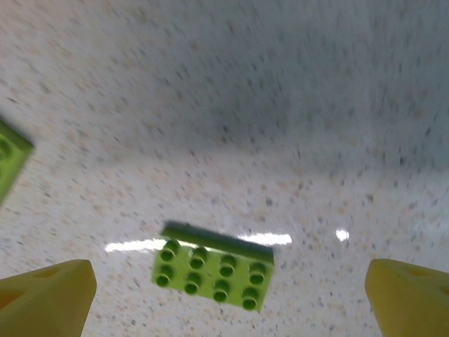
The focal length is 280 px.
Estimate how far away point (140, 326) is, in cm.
17.4
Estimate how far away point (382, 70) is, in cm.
12.3
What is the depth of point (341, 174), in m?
0.137
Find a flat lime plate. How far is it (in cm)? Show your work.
Location: (214, 269)
Endpoints: (158, 251), (270, 282)
Size in pixels = sqrt((270 - 158)^2 + (282 - 251)^2) = 116 px
True size ≈ 6.1 cm
Depth = focal length * true size / size in pixels = 280 * 6.1 / 116 = 14.7 cm
